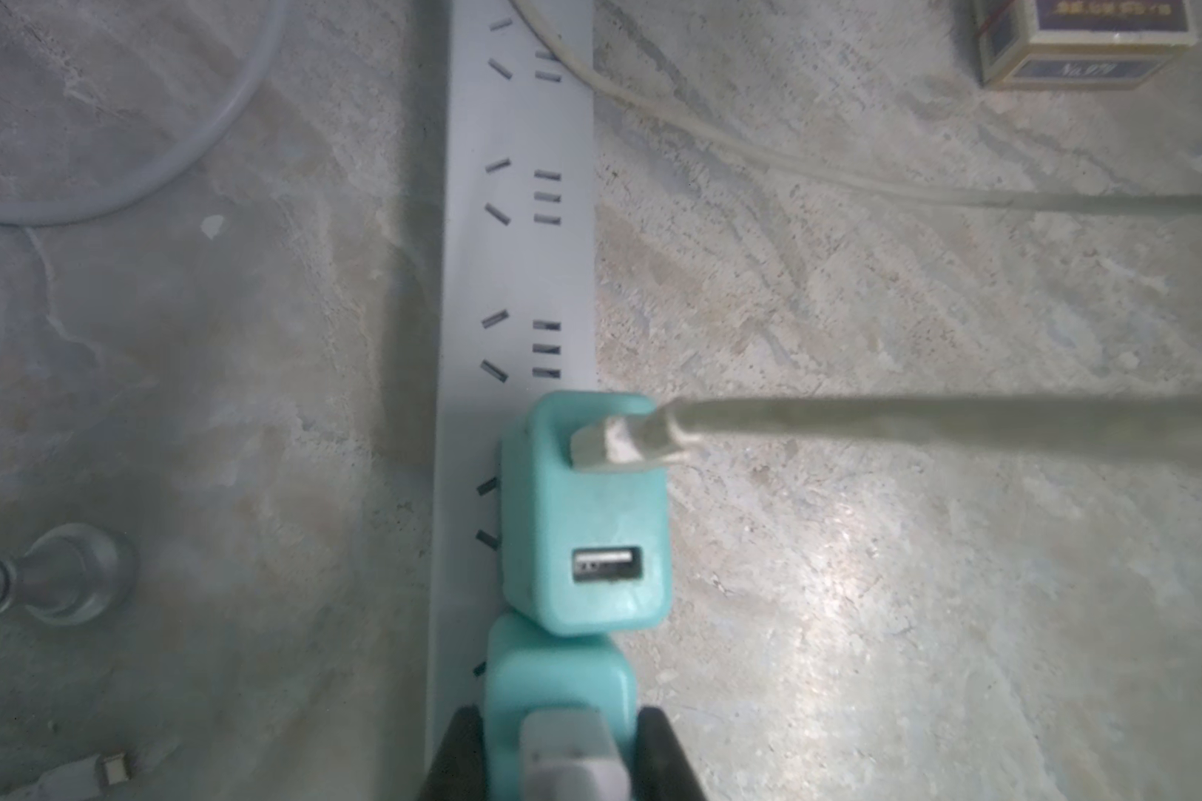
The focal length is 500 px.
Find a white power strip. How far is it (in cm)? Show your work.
Pixel: (520, 217)
Endpoints: (439, 374), (596, 379)
Apparent size = √((596 − 439)² + (379 − 374)²) = 157 px
True size ≈ 3.7 cm
Distance = focal length × true size ÷ apparent size = 500 × 3.7 ÷ 157 = 11.8 cm
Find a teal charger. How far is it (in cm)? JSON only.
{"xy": [584, 532], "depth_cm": 7.6}
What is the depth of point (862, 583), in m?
0.149
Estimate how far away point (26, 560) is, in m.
0.135
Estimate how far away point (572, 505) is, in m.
0.076
